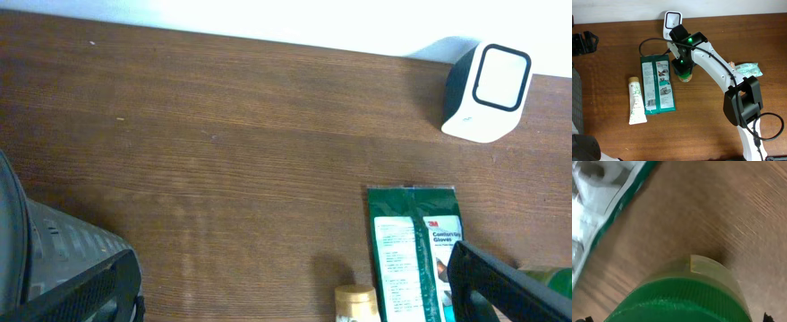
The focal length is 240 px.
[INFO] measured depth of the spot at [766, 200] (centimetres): 16.6
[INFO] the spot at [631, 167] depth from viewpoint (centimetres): 15.3
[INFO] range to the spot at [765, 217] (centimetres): 16.9
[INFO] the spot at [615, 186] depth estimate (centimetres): 15.2
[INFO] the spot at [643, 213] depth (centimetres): 17.0
